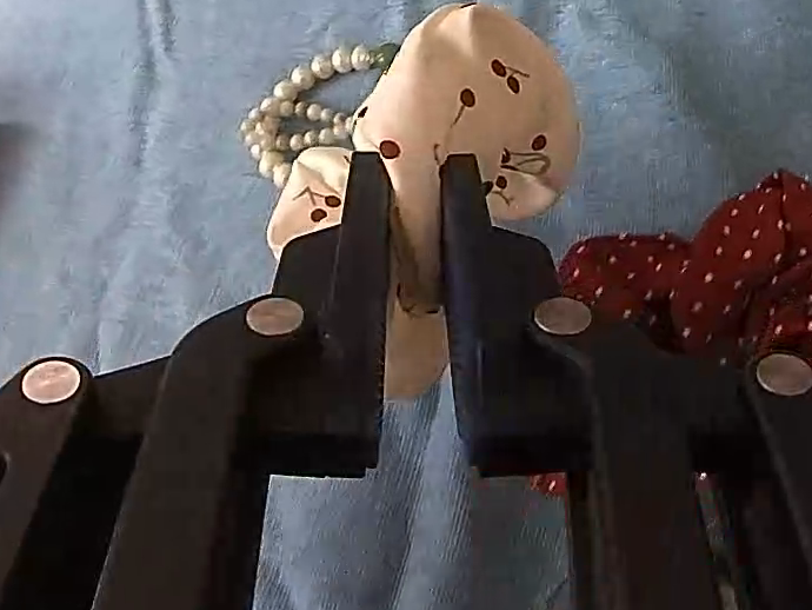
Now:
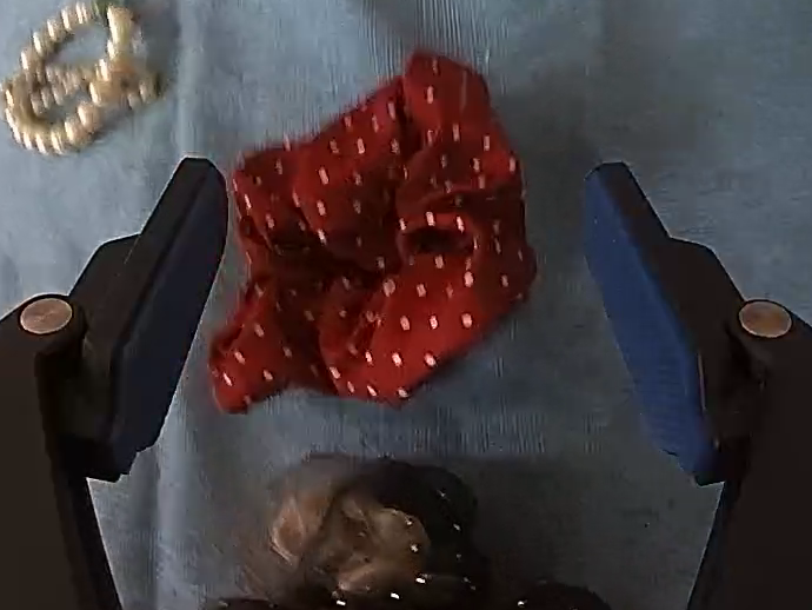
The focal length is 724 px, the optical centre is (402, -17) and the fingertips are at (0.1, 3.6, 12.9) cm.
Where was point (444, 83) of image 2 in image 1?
out of view
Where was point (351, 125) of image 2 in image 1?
[730, 231]
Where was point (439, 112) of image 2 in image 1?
out of view
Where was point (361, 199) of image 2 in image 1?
[732, 301]
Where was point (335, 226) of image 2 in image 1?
[702, 323]
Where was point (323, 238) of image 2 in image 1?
[686, 332]
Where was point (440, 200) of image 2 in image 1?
[810, 309]
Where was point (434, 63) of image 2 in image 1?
[802, 183]
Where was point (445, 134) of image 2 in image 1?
out of view
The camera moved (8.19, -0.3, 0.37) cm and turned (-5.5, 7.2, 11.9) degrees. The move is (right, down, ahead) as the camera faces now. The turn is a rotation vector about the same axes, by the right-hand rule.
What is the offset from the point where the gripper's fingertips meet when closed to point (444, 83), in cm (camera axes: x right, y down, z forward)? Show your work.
Match in image 1: out of view, so can't triangulate
Estimated depth ~ 16.4 cm
Right of the camera = (x - centre x) * depth / focal length = (444 - 402) * 16.4 / 724 = 1.0 cm
Down from the camera = (y - centre y) * depth / focal length = (83 - (-17)) * 16.4 / 724 = 2.3 cm
From the fingertips = (right, down, depth) - fingertips = (1.0, 2.3, 16.4) - (0.1, 3.6, 12.9) = (0.9, -1.3, 3.5) cm
Between the fingers? no
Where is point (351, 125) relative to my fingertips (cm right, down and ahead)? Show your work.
Match in image 1: (730, 231)
Lens distortion: too large to triangulate
Estimated depth ~ 16.7 cm
Right of the camera = (x - centre x) * depth / focal length = (351 - 402) * 16.7 / 724 = -1.2 cm
Down from the camera = (y - centre y) * depth / focal length = (125 - (-17)) * 16.7 / 724 = 3.3 cm
From the fingertips = (right, down, depth) - fingertips = (-1.2, 3.3, 16.7) - (0.1, 3.6, 12.9) = (-1.3, -0.3, 3.8) cm
Between the fingers? no
